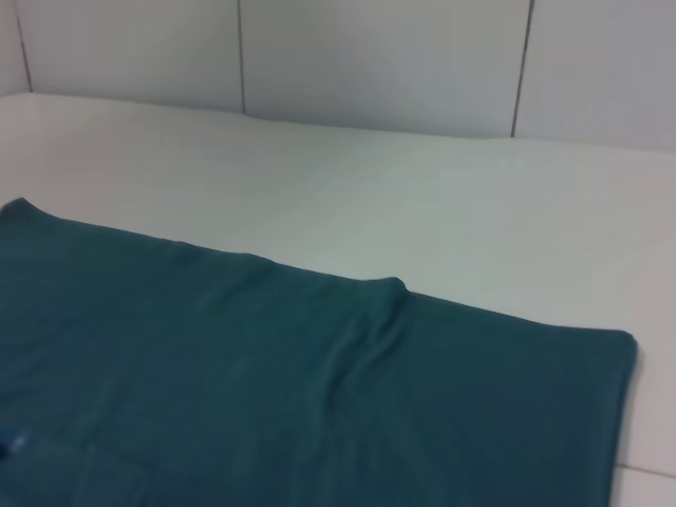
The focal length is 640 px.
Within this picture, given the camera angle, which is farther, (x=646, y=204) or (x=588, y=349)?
(x=646, y=204)

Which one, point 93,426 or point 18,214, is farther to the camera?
point 18,214

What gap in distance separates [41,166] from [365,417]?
54.7cm

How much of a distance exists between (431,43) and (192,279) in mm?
507

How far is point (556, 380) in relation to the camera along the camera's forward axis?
380mm

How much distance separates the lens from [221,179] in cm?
69.9

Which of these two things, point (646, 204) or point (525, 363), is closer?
point (525, 363)

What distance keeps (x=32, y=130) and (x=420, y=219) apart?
55.6 cm

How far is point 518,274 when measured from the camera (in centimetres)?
50.7

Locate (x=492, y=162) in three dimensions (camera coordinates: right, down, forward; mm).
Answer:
(181, -115, 783)

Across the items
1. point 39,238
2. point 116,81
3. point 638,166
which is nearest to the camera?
point 39,238

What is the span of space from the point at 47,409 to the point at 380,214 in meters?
0.354

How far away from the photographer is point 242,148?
2.646ft

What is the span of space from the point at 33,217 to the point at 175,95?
431 mm

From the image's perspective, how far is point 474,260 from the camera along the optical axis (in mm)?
527

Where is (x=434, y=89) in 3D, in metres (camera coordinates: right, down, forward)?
(0.120, -0.223, 0.857)

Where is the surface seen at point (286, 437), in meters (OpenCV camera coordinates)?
(-0.030, 0.093, 0.329)

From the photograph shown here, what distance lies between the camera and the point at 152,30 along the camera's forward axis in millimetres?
922

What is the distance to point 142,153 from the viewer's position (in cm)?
77.3

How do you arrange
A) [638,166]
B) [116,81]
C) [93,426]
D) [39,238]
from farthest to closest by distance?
[116,81]
[638,166]
[39,238]
[93,426]

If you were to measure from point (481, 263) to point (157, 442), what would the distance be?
299 mm

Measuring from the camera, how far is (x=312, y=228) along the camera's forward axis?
0.579 metres

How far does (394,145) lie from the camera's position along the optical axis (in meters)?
0.840
